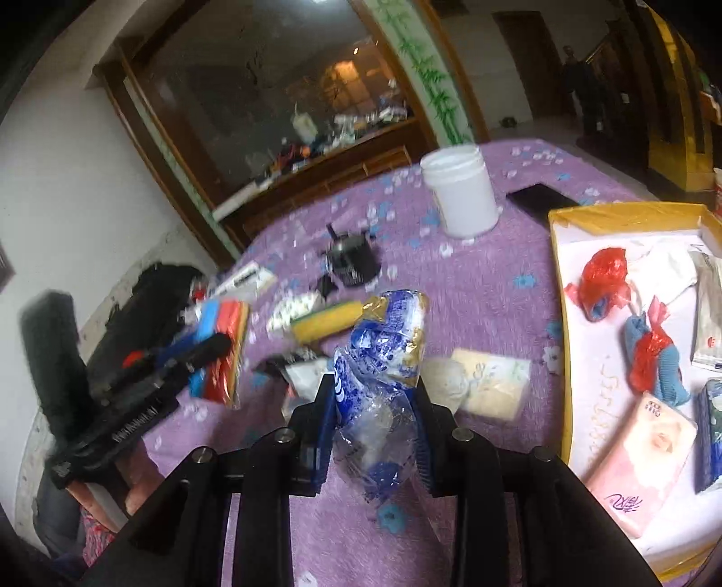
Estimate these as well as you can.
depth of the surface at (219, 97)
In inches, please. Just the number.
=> 40.9
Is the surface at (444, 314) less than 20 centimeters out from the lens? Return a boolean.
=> false
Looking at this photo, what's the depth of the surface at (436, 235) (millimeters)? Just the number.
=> 382
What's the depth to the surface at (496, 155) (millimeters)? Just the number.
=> 525
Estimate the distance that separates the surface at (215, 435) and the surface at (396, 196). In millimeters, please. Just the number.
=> 544
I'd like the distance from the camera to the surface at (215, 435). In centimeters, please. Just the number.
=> 27.7
